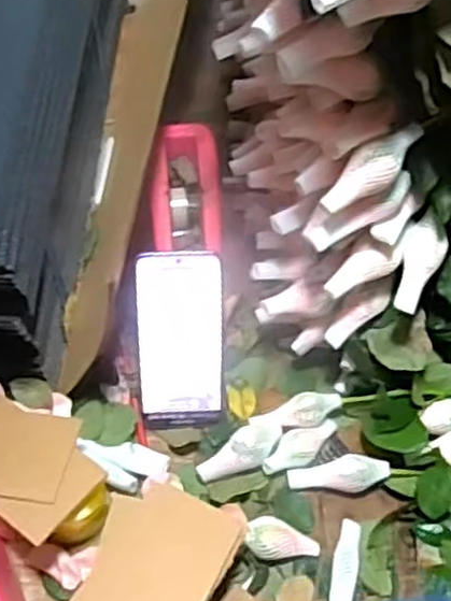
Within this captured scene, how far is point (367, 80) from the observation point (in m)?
0.542

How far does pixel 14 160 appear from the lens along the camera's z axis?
1.855ft

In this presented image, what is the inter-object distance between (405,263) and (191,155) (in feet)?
0.811

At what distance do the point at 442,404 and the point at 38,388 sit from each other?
36.0cm

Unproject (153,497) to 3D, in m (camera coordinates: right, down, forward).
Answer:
(-0.058, 0.159, 0.606)

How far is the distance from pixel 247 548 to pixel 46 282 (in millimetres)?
282

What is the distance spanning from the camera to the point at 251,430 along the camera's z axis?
660 millimetres

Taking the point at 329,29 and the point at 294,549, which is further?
the point at 294,549

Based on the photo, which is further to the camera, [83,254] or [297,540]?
[83,254]

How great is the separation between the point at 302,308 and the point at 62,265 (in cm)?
22.5

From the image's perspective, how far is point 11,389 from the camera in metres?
0.673

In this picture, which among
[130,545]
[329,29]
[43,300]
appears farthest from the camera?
[43,300]

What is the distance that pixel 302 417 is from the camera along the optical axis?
0.678 metres

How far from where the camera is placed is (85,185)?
812mm

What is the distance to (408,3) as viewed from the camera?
468mm

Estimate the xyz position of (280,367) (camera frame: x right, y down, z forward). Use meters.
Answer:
(0.051, 0.063, 0.718)

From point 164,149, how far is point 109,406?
0.831ft

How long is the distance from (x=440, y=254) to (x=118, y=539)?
338 mm

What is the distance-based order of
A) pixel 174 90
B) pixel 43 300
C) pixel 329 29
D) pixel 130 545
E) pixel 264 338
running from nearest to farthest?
pixel 329 29
pixel 130 545
pixel 43 300
pixel 264 338
pixel 174 90

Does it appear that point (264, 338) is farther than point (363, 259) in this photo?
Yes

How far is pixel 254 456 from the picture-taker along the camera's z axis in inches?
25.84

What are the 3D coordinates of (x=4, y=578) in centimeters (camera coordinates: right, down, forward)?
(-16.8, 21.2, 56.3)

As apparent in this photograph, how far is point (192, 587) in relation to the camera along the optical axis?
552 mm
